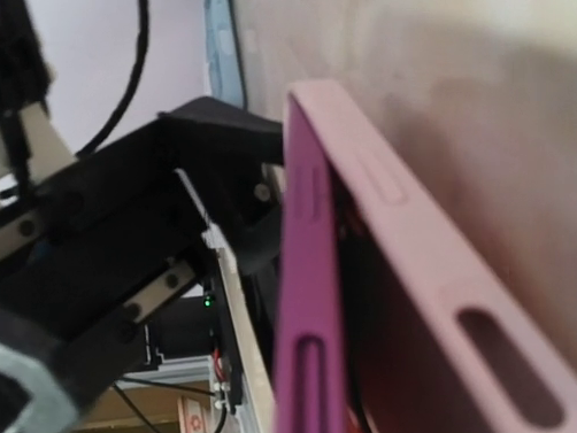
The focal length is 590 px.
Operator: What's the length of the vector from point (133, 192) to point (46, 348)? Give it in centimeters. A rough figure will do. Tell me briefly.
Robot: Close to 11 cm.
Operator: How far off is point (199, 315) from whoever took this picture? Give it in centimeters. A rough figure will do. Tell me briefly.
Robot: 58 cm, roughly.
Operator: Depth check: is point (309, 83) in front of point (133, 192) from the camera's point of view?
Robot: yes
